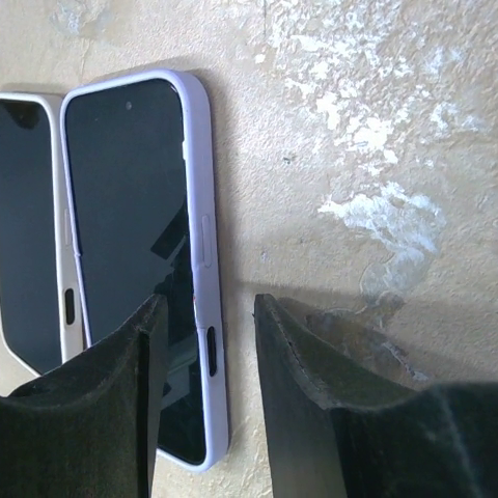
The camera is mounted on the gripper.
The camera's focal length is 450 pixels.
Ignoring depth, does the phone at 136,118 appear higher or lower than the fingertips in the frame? In the frame, the phone at 136,118 appears higher than the fingertips.
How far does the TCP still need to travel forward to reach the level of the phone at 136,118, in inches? Still 2 inches.
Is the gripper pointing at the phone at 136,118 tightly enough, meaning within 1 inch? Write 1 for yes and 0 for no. 0
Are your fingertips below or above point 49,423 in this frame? The fingertips appear above point 49,423 in the frame.
